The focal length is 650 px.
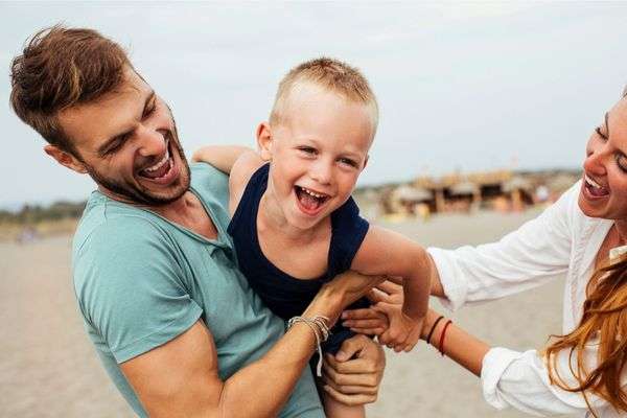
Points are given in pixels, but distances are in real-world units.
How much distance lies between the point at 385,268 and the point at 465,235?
25201 mm

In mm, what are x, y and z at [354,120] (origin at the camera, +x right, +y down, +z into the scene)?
(145, -309, 2289)

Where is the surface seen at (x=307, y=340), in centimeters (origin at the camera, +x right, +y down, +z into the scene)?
(-2, 47, 235)

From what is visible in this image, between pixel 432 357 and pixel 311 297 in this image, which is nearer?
pixel 311 297

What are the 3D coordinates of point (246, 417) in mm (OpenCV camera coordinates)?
(-222, 688, 2156)

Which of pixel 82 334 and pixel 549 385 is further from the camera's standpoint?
pixel 82 334

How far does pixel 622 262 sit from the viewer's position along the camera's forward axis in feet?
8.20

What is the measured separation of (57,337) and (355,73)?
14099mm

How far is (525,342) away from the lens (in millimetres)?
11750

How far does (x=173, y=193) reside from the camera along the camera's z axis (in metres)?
2.41

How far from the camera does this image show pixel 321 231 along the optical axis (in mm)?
2531

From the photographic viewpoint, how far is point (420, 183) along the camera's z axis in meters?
48.8

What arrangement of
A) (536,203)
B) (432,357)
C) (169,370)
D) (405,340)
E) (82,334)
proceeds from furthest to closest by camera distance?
(536,203) → (82,334) → (432,357) → (405,340) → (169,370)

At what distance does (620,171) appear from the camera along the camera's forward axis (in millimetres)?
2479

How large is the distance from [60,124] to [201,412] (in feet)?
3.45

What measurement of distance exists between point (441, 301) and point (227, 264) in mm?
1399

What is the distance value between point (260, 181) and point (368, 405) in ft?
24.7

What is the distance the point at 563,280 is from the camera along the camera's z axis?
17297 millimetres

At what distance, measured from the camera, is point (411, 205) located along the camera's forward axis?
148 feet

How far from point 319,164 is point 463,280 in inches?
53.4

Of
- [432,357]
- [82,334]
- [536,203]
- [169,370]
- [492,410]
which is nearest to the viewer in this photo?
[169,370]

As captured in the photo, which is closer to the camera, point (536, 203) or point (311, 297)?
point (311, 297)

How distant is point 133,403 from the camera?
2.52m
